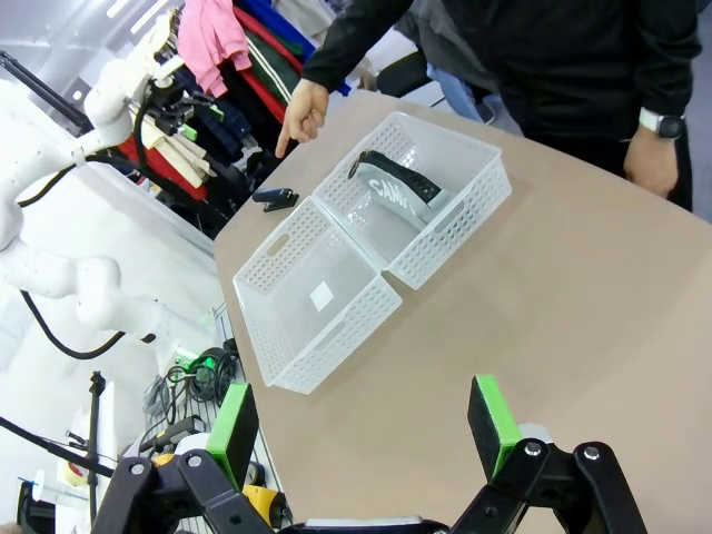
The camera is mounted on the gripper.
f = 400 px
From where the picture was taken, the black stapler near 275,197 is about 36 inches away.
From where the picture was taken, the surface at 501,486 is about 3 inches away.
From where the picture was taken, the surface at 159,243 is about 74 inches away.
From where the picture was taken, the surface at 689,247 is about 13 inches away.
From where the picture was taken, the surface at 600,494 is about 3 inches away.
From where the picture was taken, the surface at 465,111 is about 81 inches away.
